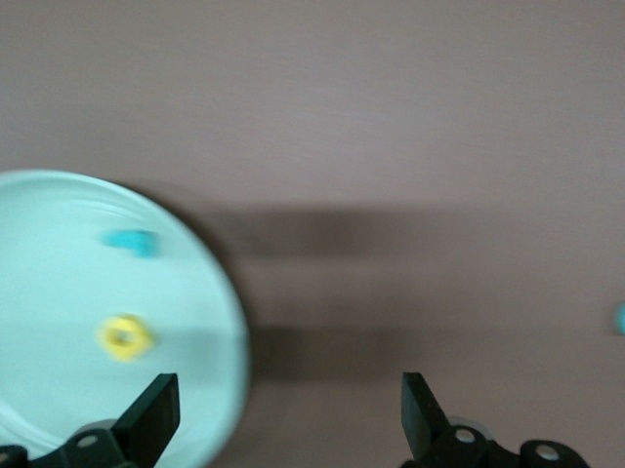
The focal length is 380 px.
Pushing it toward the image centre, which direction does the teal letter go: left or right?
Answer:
Right
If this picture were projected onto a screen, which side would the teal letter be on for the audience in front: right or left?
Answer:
Left
